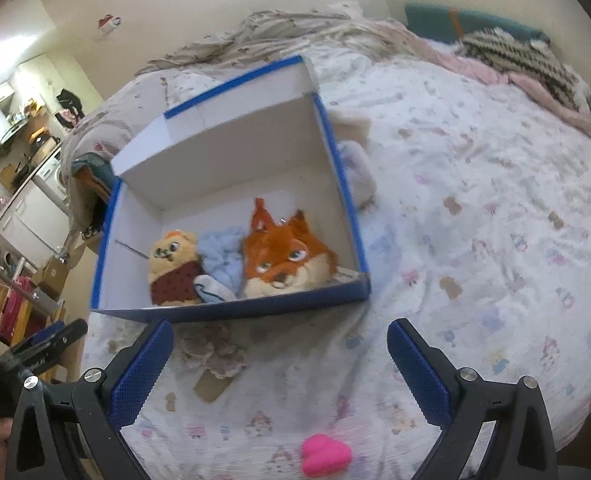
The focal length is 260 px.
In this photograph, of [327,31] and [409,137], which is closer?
[409,137]

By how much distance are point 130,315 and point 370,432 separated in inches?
12.02

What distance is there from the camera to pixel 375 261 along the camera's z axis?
0.297m

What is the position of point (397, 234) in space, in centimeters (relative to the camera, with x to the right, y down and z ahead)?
(12.8, -0.7, 30.6)

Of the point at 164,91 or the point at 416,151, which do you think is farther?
the point at 164,91

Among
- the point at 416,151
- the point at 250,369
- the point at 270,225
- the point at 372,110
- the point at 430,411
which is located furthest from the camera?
the point at 372,110

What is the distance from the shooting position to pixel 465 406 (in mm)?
49

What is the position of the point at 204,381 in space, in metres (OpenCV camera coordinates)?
(-0.109, 0.172, 0.263)

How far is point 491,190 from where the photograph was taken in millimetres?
288

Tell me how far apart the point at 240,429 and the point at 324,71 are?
940mm

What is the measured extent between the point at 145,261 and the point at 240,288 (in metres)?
0.189

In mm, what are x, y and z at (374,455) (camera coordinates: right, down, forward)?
(76, 196, 164)

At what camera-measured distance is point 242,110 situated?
48.8 centimetres

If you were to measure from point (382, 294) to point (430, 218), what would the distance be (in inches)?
4.76

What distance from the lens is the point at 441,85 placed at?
20.80 inches

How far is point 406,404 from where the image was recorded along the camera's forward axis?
0.621 feet

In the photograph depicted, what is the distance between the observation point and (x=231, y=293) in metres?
0.304

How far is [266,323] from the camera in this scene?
0.294 metres

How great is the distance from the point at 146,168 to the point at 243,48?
1243 millimetres

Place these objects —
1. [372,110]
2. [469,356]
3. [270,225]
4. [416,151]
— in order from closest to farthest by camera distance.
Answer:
[469,356]
[270,225]
[416,151]
[372,110]

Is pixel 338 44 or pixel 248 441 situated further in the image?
pixel 338 44

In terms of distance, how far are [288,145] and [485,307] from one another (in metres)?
0.325

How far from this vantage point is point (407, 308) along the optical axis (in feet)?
0.820
